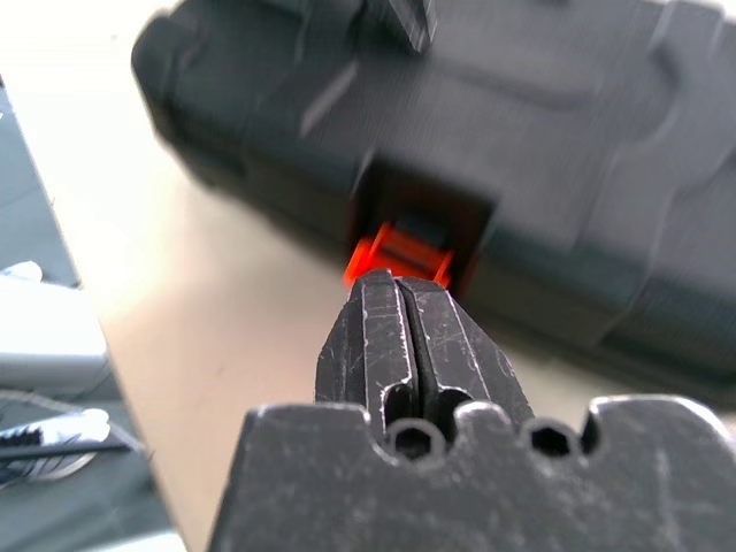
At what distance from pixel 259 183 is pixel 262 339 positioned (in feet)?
0.184

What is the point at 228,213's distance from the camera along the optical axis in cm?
19.2

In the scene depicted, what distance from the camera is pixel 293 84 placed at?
0.465 ft

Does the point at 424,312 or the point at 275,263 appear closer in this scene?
the point at 424,312

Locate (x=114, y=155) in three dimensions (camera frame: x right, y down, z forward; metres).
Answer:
(-0.114, -0.054, 0.207)

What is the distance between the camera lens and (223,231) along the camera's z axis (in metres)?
0.188

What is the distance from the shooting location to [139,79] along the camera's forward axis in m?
0.153

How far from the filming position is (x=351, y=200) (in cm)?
13.0

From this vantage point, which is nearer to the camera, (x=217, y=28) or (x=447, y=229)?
(x=447, y=229)

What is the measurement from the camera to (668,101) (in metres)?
0.137

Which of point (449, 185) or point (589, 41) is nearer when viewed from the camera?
point (449, 185)

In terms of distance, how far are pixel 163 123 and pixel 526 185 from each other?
0.123 meters

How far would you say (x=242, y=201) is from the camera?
0.193 m

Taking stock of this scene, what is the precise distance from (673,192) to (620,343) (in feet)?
0.141

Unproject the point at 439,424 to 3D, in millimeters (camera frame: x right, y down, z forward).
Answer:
(11, 21, 63)

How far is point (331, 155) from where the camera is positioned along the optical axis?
0.129 meters

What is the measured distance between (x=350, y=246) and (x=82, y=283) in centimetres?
11.1
